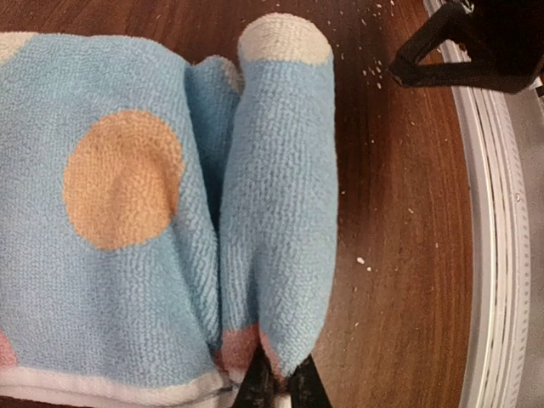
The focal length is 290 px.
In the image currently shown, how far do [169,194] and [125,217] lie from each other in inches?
0.59

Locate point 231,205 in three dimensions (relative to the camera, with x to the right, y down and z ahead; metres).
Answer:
(-0.013, -0.002, 0.079)

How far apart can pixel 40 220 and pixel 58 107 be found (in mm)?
39

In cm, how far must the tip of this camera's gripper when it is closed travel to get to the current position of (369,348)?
6.2

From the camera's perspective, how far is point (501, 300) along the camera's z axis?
0.210 m

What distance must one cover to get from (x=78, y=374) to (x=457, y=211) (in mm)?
239

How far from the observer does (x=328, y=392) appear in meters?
0.118

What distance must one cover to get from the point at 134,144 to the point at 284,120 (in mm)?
46

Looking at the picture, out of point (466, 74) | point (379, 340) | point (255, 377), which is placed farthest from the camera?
point (379, 340)

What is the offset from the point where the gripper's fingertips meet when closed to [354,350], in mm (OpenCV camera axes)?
(36, 16, 35)

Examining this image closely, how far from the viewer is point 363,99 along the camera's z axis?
160 mm

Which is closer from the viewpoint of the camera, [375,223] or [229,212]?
[229,212]

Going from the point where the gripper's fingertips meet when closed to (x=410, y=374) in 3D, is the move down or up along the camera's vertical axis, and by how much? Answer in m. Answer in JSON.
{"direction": "down", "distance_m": 0.045}

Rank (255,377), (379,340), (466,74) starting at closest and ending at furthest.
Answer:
1. (255,377)
2. (466,74)
3. (379,340)

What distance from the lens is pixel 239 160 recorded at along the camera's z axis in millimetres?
78

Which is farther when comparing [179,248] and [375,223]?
[375,223]

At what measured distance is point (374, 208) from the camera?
5.80 inches

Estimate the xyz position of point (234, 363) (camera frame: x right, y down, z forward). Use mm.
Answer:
(-15, 49, 83)

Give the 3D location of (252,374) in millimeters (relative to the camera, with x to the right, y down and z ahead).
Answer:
(-8, 46, 73)

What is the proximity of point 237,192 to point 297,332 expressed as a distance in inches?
1.68

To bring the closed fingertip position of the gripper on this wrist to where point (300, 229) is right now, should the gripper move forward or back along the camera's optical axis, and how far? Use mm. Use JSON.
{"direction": "back", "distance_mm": 17}

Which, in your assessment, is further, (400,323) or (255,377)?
(400,323)

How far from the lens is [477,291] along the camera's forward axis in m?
0.194

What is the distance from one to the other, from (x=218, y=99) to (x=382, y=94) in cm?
12.4

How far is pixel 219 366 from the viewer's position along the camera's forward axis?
0.279 ft

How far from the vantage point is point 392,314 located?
0.142 metres

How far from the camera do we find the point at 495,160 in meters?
0.240
